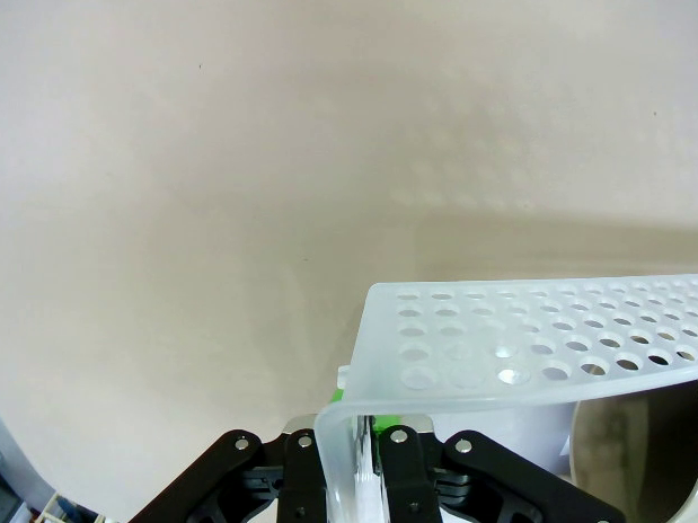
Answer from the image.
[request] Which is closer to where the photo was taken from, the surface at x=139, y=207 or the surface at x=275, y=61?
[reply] The surface at x=275, y=61 is in front.
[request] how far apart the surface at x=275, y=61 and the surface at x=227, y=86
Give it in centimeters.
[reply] They're about 2 cm apart.
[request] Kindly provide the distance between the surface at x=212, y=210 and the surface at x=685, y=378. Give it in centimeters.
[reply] It comes to 18 cm.
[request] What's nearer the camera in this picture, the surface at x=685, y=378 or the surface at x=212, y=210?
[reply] That's the surface at x=685, y=378.
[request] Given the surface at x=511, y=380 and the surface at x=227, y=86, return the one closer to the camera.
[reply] The surface at x=511, y=380 is in front.
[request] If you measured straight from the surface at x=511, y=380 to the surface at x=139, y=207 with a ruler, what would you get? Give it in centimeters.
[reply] The distance is about 17 cm.
